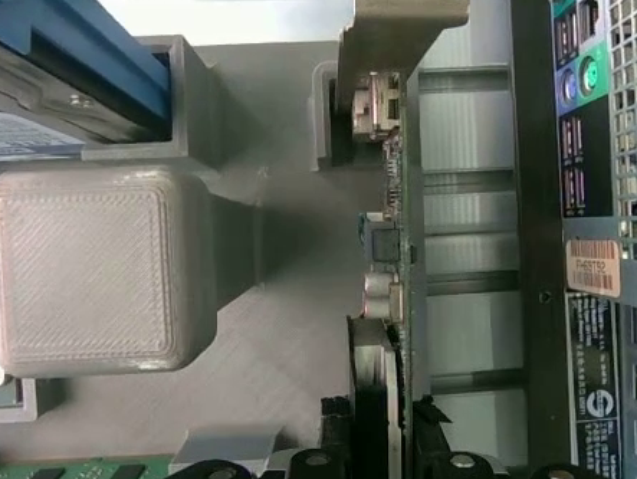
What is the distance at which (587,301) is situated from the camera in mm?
203

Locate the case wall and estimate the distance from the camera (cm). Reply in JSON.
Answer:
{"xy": [538, 108], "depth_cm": 20.3}

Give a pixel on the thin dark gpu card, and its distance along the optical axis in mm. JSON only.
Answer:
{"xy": [387, 321], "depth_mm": 150}

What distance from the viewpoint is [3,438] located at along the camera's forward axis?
22.3 centimetres

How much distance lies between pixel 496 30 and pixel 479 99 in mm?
28

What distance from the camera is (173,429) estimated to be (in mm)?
223

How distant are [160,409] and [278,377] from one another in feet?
0.155

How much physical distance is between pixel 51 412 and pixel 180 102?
0.431 feet

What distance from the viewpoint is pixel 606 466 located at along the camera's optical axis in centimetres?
20.4

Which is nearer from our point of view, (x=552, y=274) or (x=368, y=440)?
(x=368, y=440)

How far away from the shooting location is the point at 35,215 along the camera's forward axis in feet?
0.259

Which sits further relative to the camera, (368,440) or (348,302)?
(348,302)

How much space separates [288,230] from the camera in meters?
0.221

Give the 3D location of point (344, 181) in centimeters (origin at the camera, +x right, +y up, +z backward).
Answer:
(1.0, 2.2, -22.0)

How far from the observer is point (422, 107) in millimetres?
221

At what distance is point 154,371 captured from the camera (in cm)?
8.2

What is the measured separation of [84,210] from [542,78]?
177 mm

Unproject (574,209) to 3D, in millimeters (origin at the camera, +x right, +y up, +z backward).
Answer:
(90, 11, -193)
